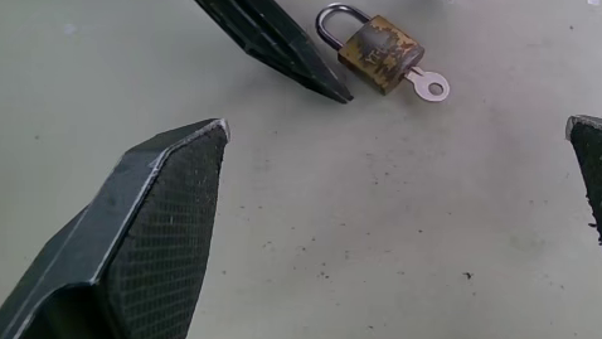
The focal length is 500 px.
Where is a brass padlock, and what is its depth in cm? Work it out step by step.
Position in the image: (382, 54)
Edges: (322, 9), (443, 100)
Span in the image = sqrt((443 - 322)**2 + (100 - 9)**2) = 151 px
Actual span ~ 6.1 cm
Depth = focal length * actual span / span in the image = 500 * 6.1 / 151 = 20.2 cm
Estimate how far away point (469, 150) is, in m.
0.18
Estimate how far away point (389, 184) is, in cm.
17.0
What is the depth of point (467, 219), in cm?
16.2
